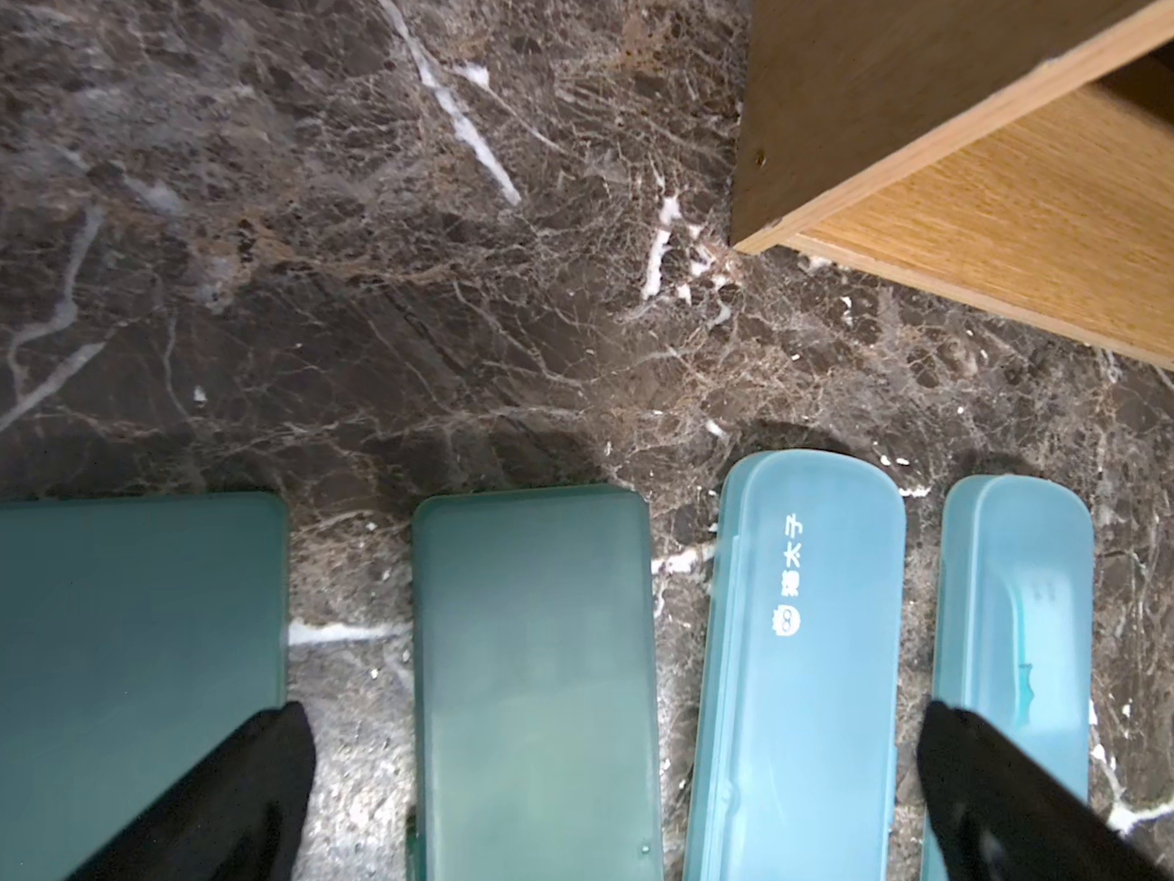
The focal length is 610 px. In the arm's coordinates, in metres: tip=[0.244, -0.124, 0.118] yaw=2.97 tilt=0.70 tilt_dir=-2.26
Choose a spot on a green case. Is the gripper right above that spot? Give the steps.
Green case: at (535, 664)
Where the gripper would land: (518, 626)
Offset right in the image ≈ 0.005 m
Offset up in the image ≈ -0.009 m
Image right, in the arm's axes = (cos(yaw), sin(yaw)) = (cos(2.97), sin(2.97)) = (-0.985, 0.171)
Image up, in the arm's axes = (-sin(yaw), cos(yaw)) = (-0.171, -0.985)
Move = offset right × image right + offset up × image up = 0.005 × (-0.985, 0.171) + (-0.009) × (-0.171, -0.985) = (-0.003, 0.010) m
Target = tip + move = (0.244, -0.124) + (-0.003, 0.010) = (0.241, -0.114) m
Length of the move = √((-0.003)² + 0.010²) = 0.010 m
Lined up (within 0.02 m)? 0.010 < 0.02, so yes
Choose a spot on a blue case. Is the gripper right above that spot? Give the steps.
Blue case: at (796, 711)
Where the gripper would land: (518, 626)
Offset right in the image ≈ 0.096 m
Offset up in the image ≈ -0.035 m
Image right, in the arm's axes = (cos(yaw), sin(yaw)) = (cos(2.97), sin(2.97)) = (-0.985, 0.171)
Image up, in the arm's axes = (-sin(yaw), cos(yaw)) = (-0.171, -0.985)
Move = offset right × image right + offset up × image up = 0.096 × (-0.985, 0.171) + (-0.035) × (-0.171, -0.985) = (-0.089, 0.051) m
Target = tip + move = (0.244, -0.124) + (-0.089, 0.051) = (0.155, -0.073) m
Length of the move = √((-0.089)² + 0.051²) = 0.103 m
Lined up (within 0.02 m)? 0.103 ≥ 0.02, so no
